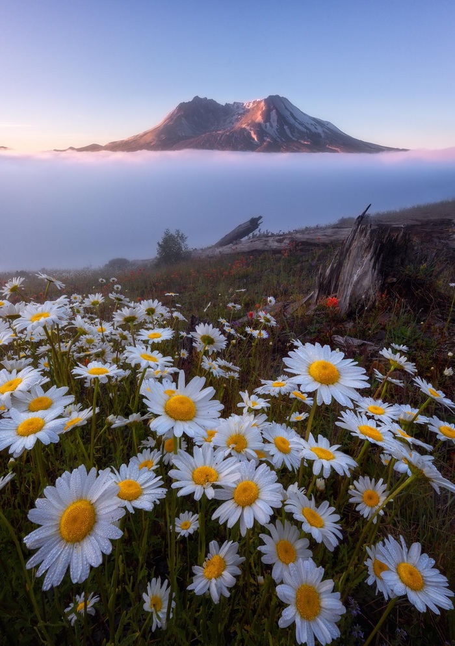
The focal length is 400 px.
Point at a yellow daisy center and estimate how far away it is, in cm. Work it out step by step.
Location: (77, 521)
Edges: (66, 541), (88, 500)
Span in the image = sqrt((88 - 66)**2 + (541 - 500)**2) = 47 px
Physical span ~ 2.1 cm
Depth = focal length * physical span / span in the image = 400 * 2.1 / 47 = 17.9 cm
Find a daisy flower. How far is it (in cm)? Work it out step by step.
Location: (74, 524)
Edges: (43, 588), (106, 468)
Span in the image = sqrt((106 - 43)**2 + (588 - 468)**2) = 136 px
Physical span ~ 6.2 cm
Depth = focal length * physical span / span in the image = 400 * 6.2 / 136 = 18.2 cm
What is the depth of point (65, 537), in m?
0.183
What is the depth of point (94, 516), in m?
0.185
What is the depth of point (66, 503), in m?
0.188
